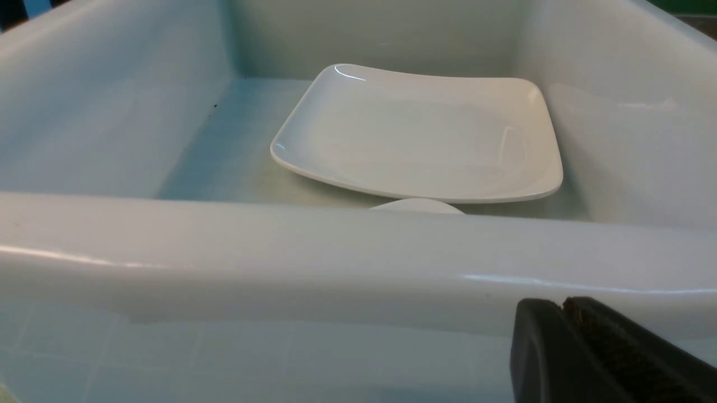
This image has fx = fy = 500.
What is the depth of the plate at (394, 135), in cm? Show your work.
Actual span ≈ 23.5 cm
Opposite edges: (284, 124), (557, 146)
Span in pixels = sqrt((557 - 284)^2 + (146 - 124)^2) = 274 px
Depth = focal length * actual span / span in pixels = 500 * 23.5 / 274 = 42.9 cm
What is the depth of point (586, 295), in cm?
11.6
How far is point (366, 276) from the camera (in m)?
0.119
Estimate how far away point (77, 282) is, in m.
0.124
